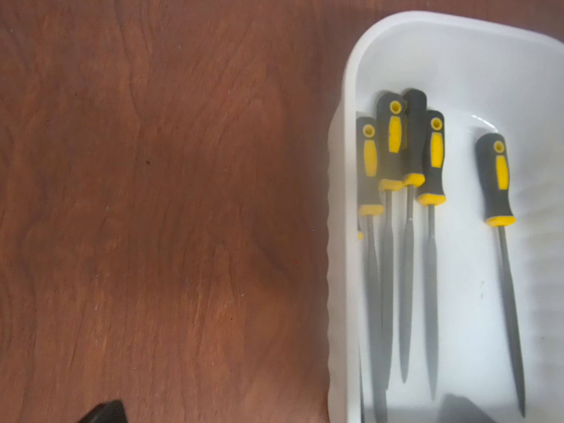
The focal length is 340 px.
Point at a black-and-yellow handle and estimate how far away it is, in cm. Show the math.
Position in the image: (489, 148)
Edges: (488, 133), (500, 226)
Span in pixels = sqrt((500 - 488)^2 + (226 - 133)^2) = 94 px
Physical span: about 6.3 cm
Distance = focal length * physical span / span in pixels = 340 * 6.3 / 94 = 22.8 cm
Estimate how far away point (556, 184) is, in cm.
22.9
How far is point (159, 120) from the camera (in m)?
0.22
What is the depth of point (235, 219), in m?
0.21
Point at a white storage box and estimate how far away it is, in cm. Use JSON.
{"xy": [505, 81], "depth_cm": 23.9}
